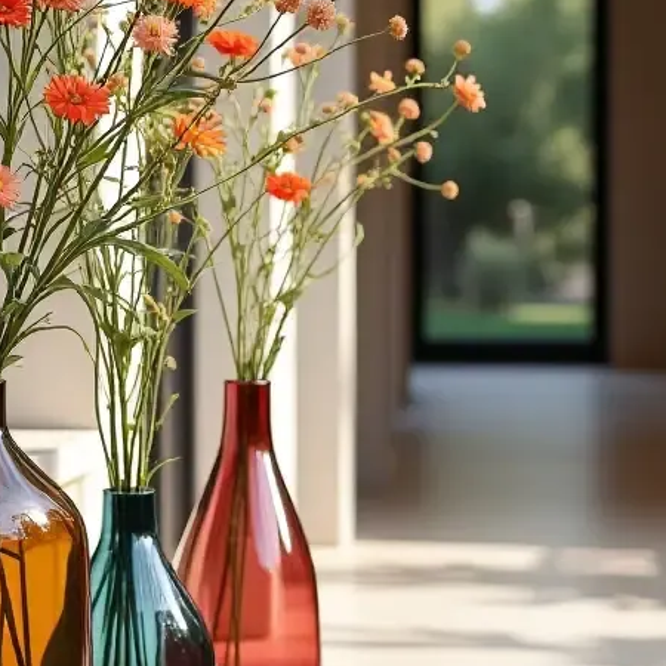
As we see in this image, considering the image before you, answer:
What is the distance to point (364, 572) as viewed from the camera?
5799mm

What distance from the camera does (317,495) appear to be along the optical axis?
20.5ft

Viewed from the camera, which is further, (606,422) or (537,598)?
(606,422)

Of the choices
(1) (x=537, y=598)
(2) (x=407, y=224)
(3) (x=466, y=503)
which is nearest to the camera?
(1) (x=537, y=598)

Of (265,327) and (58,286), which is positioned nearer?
(58,286)

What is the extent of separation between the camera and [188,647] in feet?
8.65

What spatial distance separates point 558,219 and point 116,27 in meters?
11.0

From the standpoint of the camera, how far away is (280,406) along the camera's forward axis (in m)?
4.94

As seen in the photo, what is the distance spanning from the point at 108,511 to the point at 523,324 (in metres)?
11.8

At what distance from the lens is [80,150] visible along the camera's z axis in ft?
7.88

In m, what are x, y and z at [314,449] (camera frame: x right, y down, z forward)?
(-0.05, 0.33, 6.28)

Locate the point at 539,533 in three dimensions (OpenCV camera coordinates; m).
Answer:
(0.62, 0.61, 6.58)

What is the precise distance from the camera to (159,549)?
271cm

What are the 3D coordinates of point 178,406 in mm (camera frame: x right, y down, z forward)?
(-332, 157, 4720)

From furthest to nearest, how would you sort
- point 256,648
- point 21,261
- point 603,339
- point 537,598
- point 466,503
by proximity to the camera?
point 603,339 → point 466,503 → point 537,598 → point 256,648 → point 21,261

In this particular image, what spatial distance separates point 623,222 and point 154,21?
39.0 feet

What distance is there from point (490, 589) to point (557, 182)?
886 cm

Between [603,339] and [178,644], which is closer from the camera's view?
[178,644]

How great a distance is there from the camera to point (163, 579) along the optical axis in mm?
2665

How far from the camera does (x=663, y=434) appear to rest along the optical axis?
9.75 metres

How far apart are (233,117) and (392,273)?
489cm

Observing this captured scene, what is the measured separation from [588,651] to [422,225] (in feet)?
32.7

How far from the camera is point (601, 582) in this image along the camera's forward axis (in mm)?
5653
